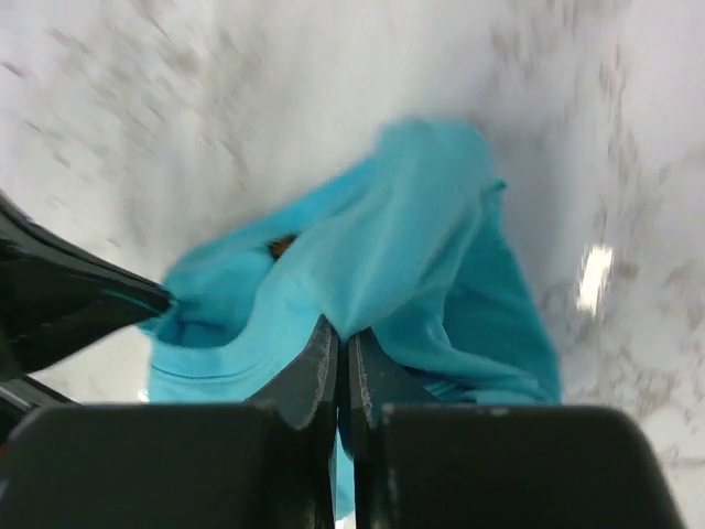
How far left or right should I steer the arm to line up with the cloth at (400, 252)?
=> My estimate is 0.7 inches to the right.
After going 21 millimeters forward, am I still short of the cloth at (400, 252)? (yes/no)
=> No
